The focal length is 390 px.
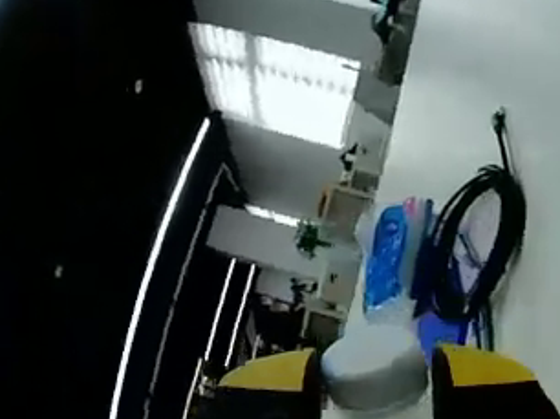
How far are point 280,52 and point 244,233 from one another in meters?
2.941

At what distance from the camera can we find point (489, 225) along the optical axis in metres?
0.294

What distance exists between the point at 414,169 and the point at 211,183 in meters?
5.491

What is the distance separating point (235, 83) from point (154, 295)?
10.113 feet

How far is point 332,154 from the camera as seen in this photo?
5.302m

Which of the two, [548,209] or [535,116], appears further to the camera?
[535,116]

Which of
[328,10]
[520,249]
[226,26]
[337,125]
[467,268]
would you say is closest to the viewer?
[520,249]

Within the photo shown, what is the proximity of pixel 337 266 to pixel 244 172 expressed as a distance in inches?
138.43

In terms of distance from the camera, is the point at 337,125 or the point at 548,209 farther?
the point at 337,125

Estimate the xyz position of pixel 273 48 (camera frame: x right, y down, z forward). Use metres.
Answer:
(-0.131, -1.696, 3.893)

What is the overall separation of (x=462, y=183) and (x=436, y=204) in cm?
9.1

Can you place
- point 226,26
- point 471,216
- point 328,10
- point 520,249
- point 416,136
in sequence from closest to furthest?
1. point 520,249
2. point 471,216
3. point 416,136
4. point 328,10
5. point 226,26

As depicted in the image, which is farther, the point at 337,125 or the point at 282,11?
the point at 337,125

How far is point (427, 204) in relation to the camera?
425mm

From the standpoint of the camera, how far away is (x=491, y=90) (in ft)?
1.200

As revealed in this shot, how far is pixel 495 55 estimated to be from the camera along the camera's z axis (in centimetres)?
37.1

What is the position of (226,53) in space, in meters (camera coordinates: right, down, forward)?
(-0.716, -1.796, 4.316)

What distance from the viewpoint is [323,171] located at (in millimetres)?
5660

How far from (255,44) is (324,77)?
0.860 metres

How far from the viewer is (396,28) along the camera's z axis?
2.213 m

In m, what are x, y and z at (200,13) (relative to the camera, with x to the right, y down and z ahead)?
(-0.951, -1.990, 3.660)

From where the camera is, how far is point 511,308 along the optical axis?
0.227 m

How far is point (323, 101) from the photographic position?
4.463 m
